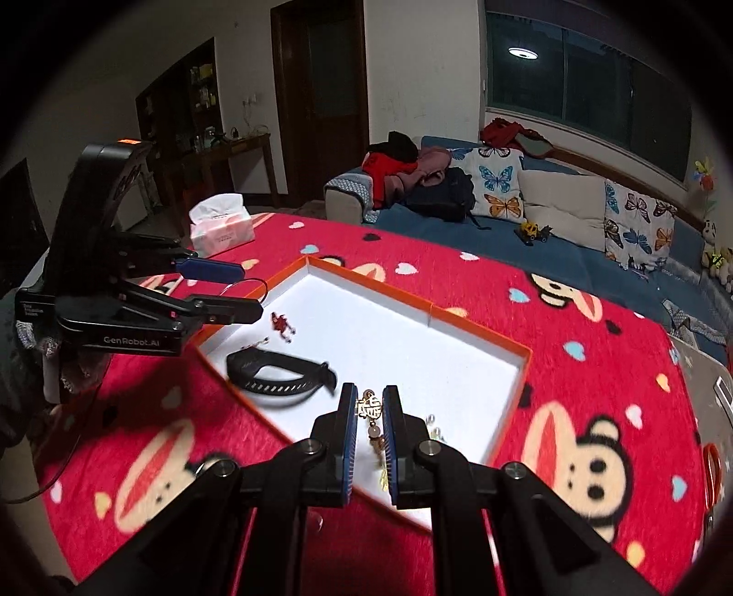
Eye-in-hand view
Quick one: the tissue pack at (223, 225) or the small red earring at (281, 322), which is farther out from the camera?
The tissue pack

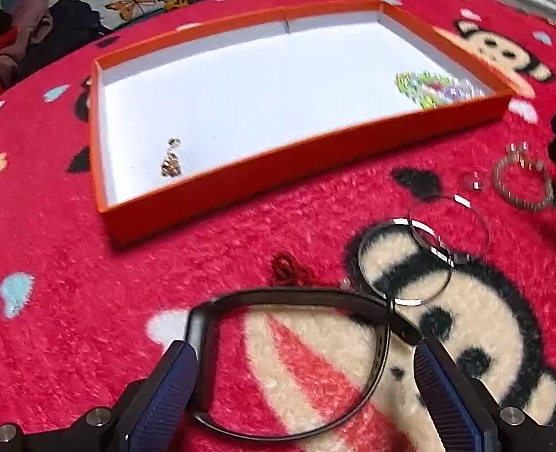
Quick one: point (142, 202) or point (527, 88), which is farther out from the camera?
Point (527, 88)

